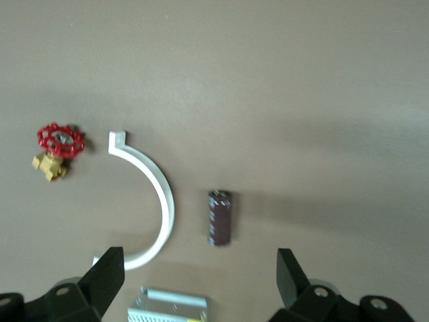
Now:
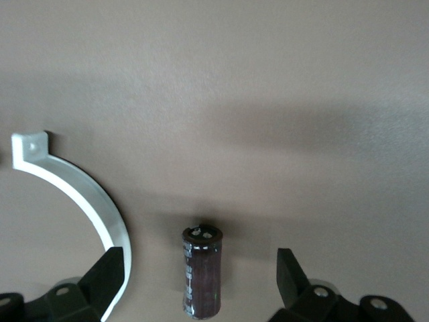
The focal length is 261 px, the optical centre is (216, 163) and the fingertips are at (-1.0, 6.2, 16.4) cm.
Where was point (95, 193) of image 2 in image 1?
[154, 169]
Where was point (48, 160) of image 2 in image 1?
[126, 148]
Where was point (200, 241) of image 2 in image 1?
[219, 198]
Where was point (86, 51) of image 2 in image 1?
[151, 83]
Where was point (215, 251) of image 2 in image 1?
[229, 205]
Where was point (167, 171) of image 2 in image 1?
[199, 156]
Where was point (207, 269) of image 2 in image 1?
[223, 215]
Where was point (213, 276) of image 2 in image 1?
[227, 220]
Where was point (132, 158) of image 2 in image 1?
[177, 148]
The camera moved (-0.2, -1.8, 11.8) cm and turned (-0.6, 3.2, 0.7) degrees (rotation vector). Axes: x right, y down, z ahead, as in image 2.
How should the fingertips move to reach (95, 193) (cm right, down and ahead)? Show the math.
Match in image 1: (154, 169)
Lens distortion: small
Corrected for the turn = (154, 169) rotated by (0.6, -3.2, -0.7) degrees = (138, 167)
Parallax in x = 138 - 95 = 43 px
Pixels from centre = 138 - 216 = -78 px
Depth = (focal length * move right - pixels from centre * move ahead) / parallax = (261 * (-0.2) - (-78) * 11.8) / 43 = (-52.2 - (-920.4)) / 43 = 868.2 / 43 = 20.2 cm
Right of the camera = (x - centre x) * depth / focal length = (95 - 216) * 20.2 / 261 = -9.4 cm
Down from the camera = (y - centre y) * depth / focal length = (193 - 163) * 20.2 / 261 = 2.3 cm
Offset = (right, down, depth) - fingertips = (-9.4, 2.3, 20.2) - (-1.0, 6.2, 16.4) = (-8.4, -3.9, 3.8) cm
Between the fingers? no
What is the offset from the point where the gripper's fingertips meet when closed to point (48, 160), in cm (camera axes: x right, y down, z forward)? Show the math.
Match in image 1: (126, 148)
Lens distortion: small
Corrected for the turn = (126, 148) rotated by (0.6, -3.2, -0.7) degrees = (109, 146)
Parallax in x = 109 - 48 = 61 px
Pixels from centre = 109 - 216 = -107 px
Depth = (focal length * move right - pixels from centre * move ahead) / parallax = (261 * (-0.2) - (-107) * 11.8) / 61 = (-52.2 - (-1262.6)) / 61 = 1210.4 / 61 = 19.8 cm
Right of the camera ~ -12.9 cm
Down from the camera ~ -0.2 cm
Offset = (right, down, depth) - fingertips = (-12.9, -0.2, 19.8) - (-1.0, 6.2, 16.4) = (-11.9, -6.4, 3.4) cm
Between the fingers? no
